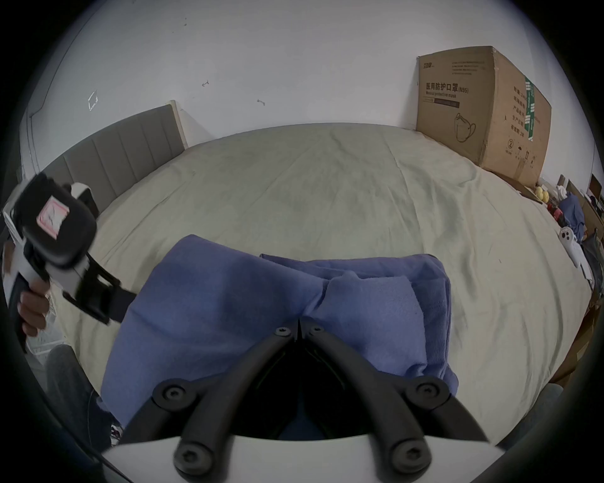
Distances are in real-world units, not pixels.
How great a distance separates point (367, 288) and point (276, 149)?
472 mm

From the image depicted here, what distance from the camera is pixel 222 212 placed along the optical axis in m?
0.243

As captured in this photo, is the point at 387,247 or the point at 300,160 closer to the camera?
the point at 387,247

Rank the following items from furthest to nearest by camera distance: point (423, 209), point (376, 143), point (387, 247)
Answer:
point (376, 143) > point (423, 209) > point (387, 247)

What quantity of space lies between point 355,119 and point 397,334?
109.6 centimetres

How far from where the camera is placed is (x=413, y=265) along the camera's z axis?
0.121 m

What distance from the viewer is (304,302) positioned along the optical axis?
11.0 centimetres

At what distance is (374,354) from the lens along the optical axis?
0.077 meters

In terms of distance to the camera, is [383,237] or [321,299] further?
[383,237]

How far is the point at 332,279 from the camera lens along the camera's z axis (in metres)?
0.113

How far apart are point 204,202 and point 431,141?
2.865 ft

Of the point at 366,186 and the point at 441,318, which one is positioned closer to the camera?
the point at 441,318

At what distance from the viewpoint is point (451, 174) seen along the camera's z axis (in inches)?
11.66

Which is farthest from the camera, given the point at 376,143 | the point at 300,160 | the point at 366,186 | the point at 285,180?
the point at 376,143

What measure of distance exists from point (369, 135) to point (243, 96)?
77.1 cm

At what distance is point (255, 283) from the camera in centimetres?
11.5

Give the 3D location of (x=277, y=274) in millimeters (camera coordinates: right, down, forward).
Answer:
(-16, 22, 118)

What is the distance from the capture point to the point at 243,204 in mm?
250

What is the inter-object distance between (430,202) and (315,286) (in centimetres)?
22.7

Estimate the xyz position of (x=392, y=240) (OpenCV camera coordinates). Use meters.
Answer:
(0.095, -0.002, 0.173)

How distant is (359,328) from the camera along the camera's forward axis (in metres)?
0.086

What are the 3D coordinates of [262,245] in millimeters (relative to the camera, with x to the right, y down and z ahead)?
(-42, 4, 186)
